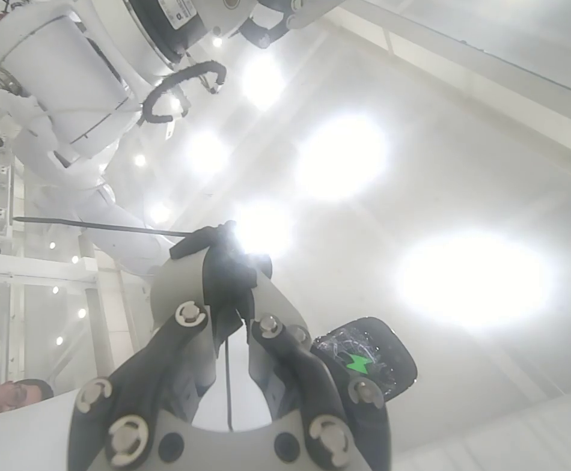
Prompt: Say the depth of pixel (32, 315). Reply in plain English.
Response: 4.18 m from the camera.

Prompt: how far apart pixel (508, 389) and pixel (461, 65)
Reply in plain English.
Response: 4.48 m

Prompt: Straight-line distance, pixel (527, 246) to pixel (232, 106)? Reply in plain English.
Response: ~5.26 m

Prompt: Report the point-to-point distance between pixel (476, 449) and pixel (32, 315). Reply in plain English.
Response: They're about 7.41 m apart.

